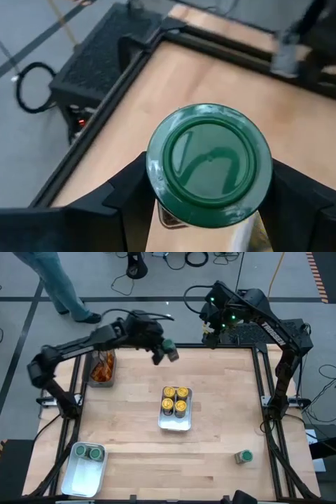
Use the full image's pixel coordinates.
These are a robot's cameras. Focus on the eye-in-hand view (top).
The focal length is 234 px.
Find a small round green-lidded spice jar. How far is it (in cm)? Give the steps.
Location: (209, 163)
Endpoints: (146, 165), (272, 165)
Size in the image = 272 - 146 = 126 px
Physical size ≈ 4.4 cm
Distance from the camera = focal length · physical size / size in the image = 234 · 4.4 / 126 = 8.2 cm
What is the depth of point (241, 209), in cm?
7.6
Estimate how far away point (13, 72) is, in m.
1.490
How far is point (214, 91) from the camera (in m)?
0.514
